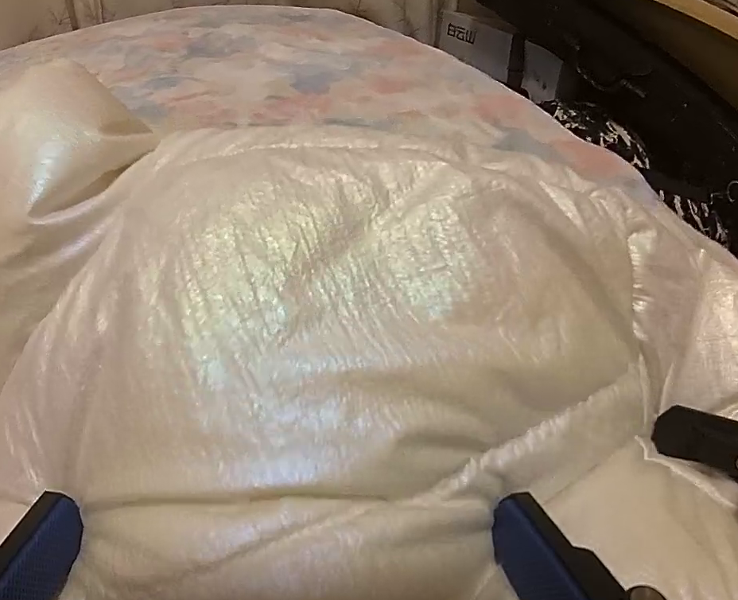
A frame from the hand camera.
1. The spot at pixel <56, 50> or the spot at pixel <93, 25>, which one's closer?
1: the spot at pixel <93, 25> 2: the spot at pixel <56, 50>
2: the spot at pixel <56, 50>
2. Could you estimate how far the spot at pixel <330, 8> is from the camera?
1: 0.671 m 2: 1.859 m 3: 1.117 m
3: 1.117 m
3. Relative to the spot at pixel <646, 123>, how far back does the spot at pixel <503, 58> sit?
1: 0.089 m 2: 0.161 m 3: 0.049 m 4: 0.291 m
4: 0.291 m
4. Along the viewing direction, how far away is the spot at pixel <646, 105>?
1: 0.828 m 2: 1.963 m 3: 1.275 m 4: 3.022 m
1: 0.828 m
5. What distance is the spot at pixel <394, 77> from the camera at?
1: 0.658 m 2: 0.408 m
1: 0.658 m
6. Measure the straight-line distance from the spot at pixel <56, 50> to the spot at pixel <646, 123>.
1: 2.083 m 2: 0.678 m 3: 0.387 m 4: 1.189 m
4: 1.189 m
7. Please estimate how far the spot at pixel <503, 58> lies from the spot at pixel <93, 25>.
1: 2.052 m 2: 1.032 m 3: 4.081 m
2: 1.032 m
